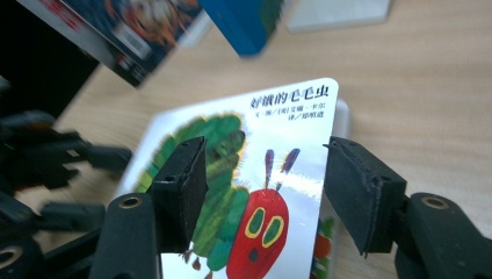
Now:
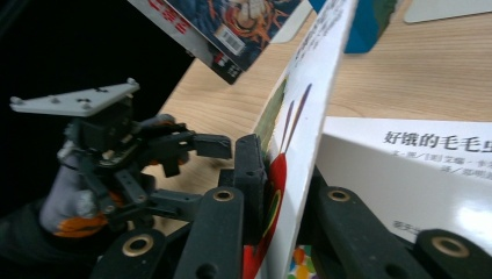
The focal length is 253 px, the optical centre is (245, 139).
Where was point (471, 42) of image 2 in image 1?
[332, 48]
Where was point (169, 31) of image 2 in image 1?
[57, 26]
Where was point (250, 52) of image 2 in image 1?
[155, 54]
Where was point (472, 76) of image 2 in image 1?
[332, 76]
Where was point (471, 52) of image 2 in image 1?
[332, 57]
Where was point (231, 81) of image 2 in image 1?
[137, 85]
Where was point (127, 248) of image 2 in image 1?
on the gripper
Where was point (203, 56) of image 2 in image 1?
[102, 56]
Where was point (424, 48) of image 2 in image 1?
[300, 52]
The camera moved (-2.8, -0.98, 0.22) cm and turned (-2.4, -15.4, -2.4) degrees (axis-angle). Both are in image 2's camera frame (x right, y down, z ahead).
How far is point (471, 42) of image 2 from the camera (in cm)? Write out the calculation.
Match in image 1: (332, 48)
Lens distortion: small
Corrected for the turn = (332, 48) rotated by (2.4, 15.4, 2.4) degrees = (426, 27)
Parallax in x = 426 - 471 = -45 px
Pixels from centre = 426 - 245 = 181 px
Depth = (focal length * move right - pixels from centre * move ahead) / parallax = (253 * (-2.8) - 181 * 0.22) / (-45) = (-708.4 - 39.82) / (-45) = -748.22 / (-45) = 16.6 cm
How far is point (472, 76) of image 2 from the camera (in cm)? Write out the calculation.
Match in image 1: (332, 76)
Lens distortion: small
Corrected for the turn = (332, 76) rotated by (2.4, 15.4, 2.4) degrees = (423, 60)
Parallax in x = 423 - 472 = -49 px
Pixels from centre = 423 - 245 = 178 px
Depth = (focal length * move right - pixels from centre * move ahead) / parallax = (253 * (-2.8) - 178 * 0.22) / (-49) = (-708.4 - 39.16) / (-49) = -747.56 / (-49) = 15.3 cm
